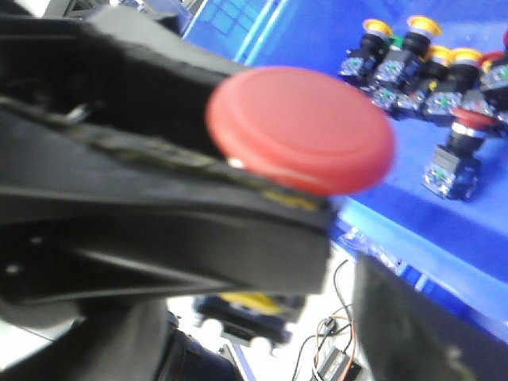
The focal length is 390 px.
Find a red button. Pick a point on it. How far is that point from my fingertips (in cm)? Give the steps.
Where the fingertips would meet: pixel (261, 288), depth ~ 11.7 cm
Red button: pixel (300, 128), depth ~ 7.3 cm
Ahead = object depth - fingertip depth = 7.3 - 11.7 = -4.4 cm
Right of the fingertips ~ 0.6 cm
Down from the fingertips ~ -4.2 cm
Distance = sqrt(ahead**2 + right**2 + down**2) = sqrt((-4.4)**2 + 0.6**2 + (-4.2)**2) = 6.1 cm
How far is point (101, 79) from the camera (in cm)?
10.3
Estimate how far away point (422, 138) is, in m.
0.439
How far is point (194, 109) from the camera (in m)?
0.102
